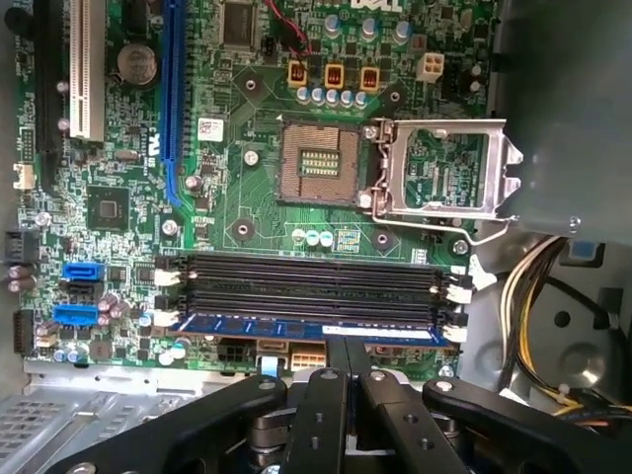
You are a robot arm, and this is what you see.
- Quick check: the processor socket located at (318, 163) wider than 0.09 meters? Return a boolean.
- False
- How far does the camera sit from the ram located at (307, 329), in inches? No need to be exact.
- About 8 inches.
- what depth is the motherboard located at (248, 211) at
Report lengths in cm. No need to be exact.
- About 21 centimeters.
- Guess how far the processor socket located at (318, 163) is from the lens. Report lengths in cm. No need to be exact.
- About 20 centimeters.
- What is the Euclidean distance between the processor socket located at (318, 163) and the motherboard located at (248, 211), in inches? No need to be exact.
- About 2 inches.
